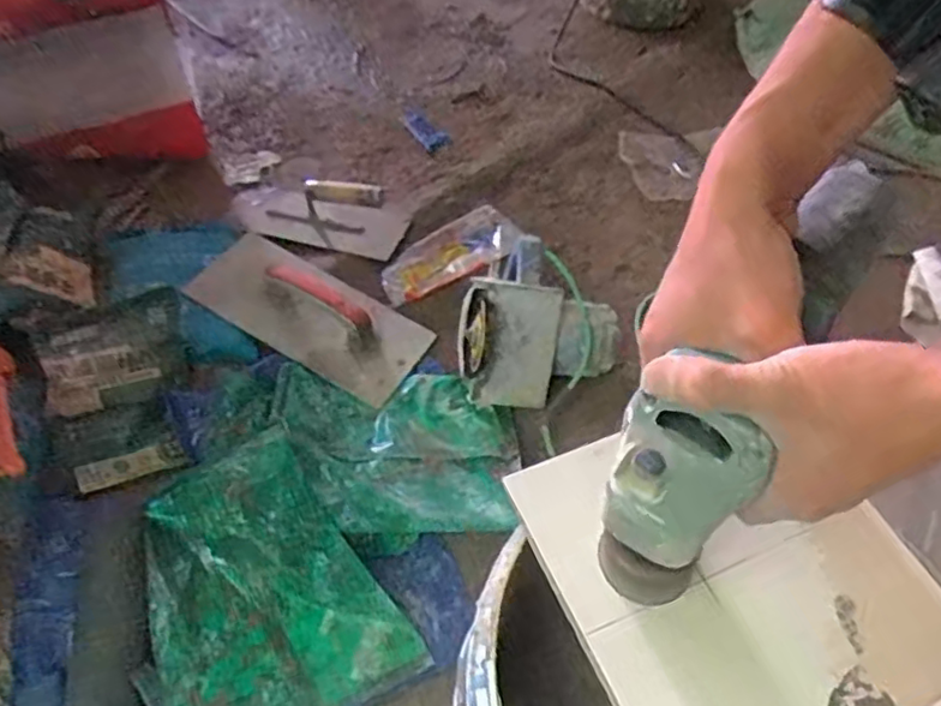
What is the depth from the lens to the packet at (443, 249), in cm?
109.9
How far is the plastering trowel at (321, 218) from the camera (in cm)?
111.7
